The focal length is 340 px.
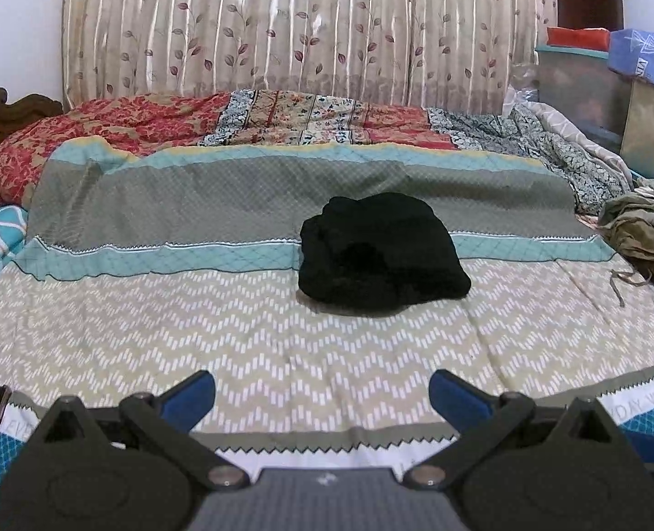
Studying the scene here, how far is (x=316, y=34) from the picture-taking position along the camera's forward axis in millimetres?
1075

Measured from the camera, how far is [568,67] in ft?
2.894

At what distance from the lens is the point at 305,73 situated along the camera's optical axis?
3.806 feet

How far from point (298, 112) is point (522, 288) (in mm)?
819

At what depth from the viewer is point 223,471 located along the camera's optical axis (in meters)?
0.057

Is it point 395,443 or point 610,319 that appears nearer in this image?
point 395,443

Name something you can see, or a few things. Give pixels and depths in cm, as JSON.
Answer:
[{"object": "folded black pants", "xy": [382, 254], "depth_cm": 40.1}]

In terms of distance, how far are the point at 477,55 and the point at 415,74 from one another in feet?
1.021

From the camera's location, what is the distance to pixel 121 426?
75 mm

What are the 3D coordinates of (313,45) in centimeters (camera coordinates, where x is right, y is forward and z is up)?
(-4.9, 109.9, 84.4)

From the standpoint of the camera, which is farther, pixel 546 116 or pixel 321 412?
pixel 546 116

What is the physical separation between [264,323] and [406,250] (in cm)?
19.3

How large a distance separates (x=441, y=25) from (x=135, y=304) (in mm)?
1422

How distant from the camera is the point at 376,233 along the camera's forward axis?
0.433 meters

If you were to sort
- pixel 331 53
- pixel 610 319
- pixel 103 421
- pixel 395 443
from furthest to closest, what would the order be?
pixel 331 53 > pixel 610 319 > pixel 395 443 > pixel 103 421

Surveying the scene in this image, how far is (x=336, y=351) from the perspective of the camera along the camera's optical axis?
0.337 meters

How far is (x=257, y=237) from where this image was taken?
56.2 cm

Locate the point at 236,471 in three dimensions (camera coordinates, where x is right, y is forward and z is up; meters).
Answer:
(-0.018, 0.058, -0.041)
